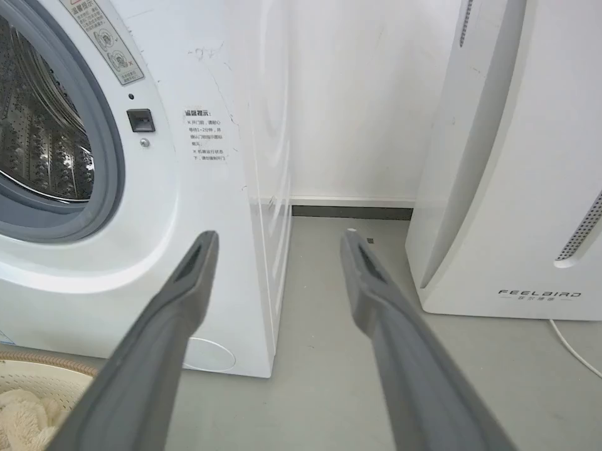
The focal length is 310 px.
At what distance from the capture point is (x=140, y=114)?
0.275 meters

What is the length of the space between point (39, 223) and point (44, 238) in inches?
1.09

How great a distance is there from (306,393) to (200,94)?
1.689ft

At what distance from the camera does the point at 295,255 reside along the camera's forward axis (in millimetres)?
837

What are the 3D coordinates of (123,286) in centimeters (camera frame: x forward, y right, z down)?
(40.2, -24.4, 8.4)

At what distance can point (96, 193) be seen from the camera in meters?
0.331

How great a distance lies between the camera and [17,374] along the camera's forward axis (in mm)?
441

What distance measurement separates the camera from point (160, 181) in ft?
1.050

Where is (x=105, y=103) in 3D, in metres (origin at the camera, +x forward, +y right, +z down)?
(0.274, -0.185, -0.116)

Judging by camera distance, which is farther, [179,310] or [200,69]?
[200,69]

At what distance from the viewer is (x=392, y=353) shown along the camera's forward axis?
0.075 m

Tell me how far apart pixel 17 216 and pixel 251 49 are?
0.408m

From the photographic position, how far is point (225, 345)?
48.0 centimetres

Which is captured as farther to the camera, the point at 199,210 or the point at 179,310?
the point at 199,210

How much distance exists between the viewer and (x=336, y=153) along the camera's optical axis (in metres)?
0.828

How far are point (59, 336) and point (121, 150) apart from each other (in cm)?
43.9

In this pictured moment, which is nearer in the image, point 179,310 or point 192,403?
point 179,310
